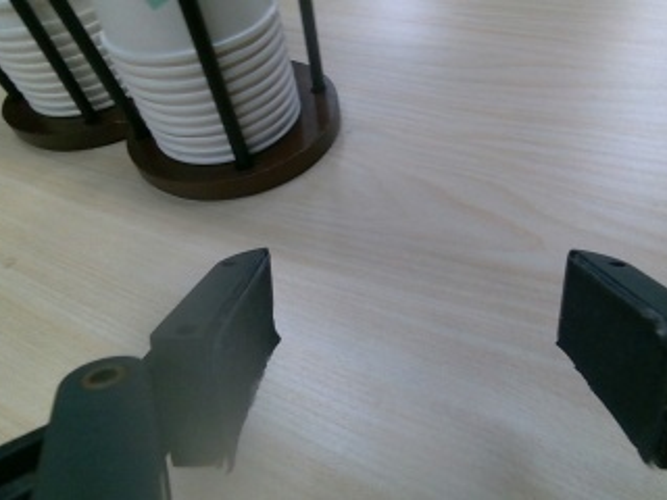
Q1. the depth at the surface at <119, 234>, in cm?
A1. around 21 cm

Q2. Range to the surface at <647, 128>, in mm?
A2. around 200 mm

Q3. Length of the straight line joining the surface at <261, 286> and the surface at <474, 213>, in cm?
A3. around 11 cm

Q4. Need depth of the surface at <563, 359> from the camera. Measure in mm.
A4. around 138 mm

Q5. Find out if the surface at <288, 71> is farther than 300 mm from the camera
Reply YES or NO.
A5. NO

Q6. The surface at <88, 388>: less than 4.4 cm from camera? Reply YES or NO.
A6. NO

